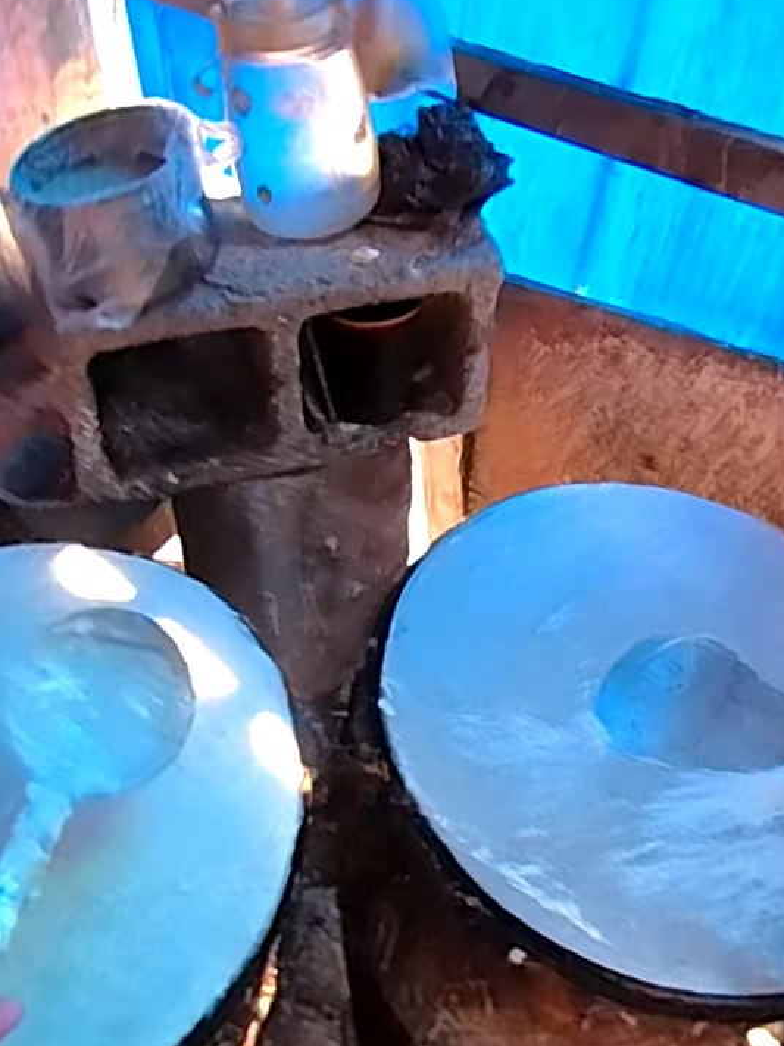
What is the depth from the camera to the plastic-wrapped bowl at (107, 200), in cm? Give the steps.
Edges: (120, 106), (120, 330)
Physical size parallel to the image plane: about 17.3 cm
Size in pixels = 330 - 106 = 224 px
Focal length: about 900 px
Depth = focal length * physical size / size in pixels = 900 * 17.3 / 224 = 69.5 cm
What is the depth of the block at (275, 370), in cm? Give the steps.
Edges: (59, 376), (499, 293)
Physical size parallel to the image plane: about 40.3 cm
Size in pixels = sqrt((499 - 59)^2 + (376 - 293)^2) = 448 px
Depth = focal length * physical size / size in pixels = 900 * 40.3 / 448 = 81.0 cm
